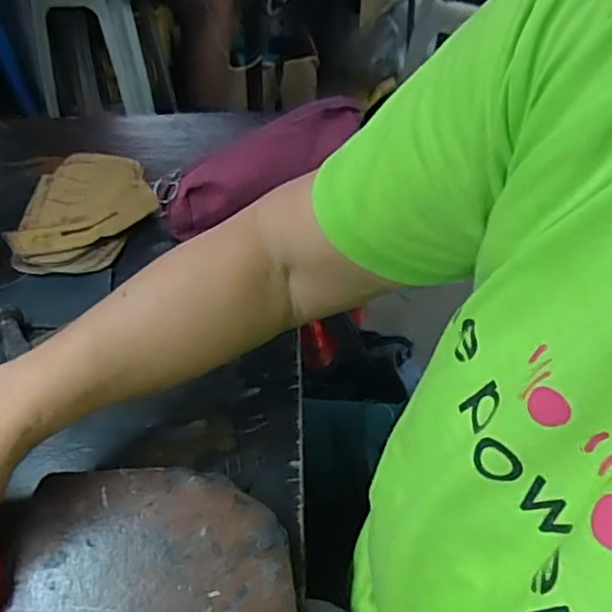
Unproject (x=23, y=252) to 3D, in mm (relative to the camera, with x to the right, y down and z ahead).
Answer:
(-258, -49, 539)

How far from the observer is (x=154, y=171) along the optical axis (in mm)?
646

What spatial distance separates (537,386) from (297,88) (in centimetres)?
171.6

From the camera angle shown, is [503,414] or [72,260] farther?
[72,260]

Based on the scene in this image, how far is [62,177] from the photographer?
62.8 centimetres

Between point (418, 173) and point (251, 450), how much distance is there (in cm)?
22.6

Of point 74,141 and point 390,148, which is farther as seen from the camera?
point 74,141

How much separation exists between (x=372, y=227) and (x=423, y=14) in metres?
1.188

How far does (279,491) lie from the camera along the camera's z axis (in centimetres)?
40.4

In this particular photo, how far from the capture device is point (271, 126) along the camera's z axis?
578 millimetres

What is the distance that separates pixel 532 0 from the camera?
241 millimetres

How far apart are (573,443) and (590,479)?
0.049ft

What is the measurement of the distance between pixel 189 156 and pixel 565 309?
1.738 ft

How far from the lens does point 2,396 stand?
0.333 meters

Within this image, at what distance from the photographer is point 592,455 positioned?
229mm

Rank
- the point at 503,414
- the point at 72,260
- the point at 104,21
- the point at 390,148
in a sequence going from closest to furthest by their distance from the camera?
the point at 503,414 → the point at 390,148 → the point at 72,260 → the point at 104,21

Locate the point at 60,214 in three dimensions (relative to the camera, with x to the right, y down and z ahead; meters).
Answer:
(-0.241, -0.088, 0.585)

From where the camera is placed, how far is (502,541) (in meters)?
0.261

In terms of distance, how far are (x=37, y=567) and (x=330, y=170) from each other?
0.950ft

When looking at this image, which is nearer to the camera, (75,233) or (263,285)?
(263,285)

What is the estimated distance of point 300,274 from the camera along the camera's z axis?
1.243 feet

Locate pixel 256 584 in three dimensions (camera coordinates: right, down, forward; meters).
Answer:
(-0.029, 0.162, 0.342)

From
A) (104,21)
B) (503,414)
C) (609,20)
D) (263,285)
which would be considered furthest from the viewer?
(104,21)
